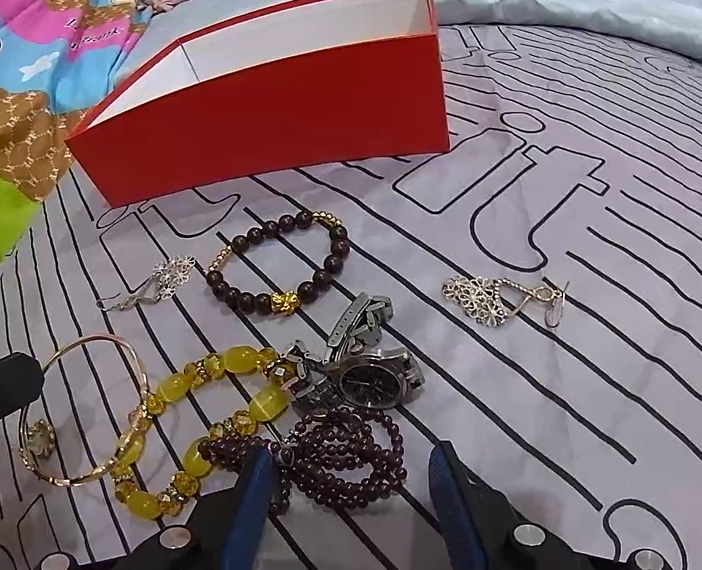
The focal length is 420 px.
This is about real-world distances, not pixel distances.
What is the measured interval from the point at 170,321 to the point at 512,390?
0.480 feet

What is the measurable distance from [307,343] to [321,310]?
1.5 cm

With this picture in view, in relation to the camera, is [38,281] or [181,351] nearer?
[181,351]

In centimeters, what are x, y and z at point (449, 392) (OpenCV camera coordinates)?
(3.2, 3.4, 13.1)

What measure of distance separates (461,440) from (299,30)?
1.125ft

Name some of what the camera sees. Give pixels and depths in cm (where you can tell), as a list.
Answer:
- gold bangle (91,412)
- yellow bead bracelet (192,427)
- wristwatch (373,379): 13.0 cm
- dark bead bracelet (277,271)
- purple bead strand (341,456)

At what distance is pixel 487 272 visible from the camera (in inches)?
6.19

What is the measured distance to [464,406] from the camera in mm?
127

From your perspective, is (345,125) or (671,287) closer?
(671,287)

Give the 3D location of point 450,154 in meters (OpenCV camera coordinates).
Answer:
(0.050, -0.068, 0.205)

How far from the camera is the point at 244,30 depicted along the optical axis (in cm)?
31.7

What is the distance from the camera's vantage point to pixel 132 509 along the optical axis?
0.12 m

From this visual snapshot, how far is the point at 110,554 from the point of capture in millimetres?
113

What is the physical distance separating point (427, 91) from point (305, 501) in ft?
0.58

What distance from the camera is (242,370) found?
0.502ft

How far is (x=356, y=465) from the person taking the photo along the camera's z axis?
4.71 inches

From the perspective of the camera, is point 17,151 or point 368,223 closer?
point 368,223

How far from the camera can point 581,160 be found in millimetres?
187
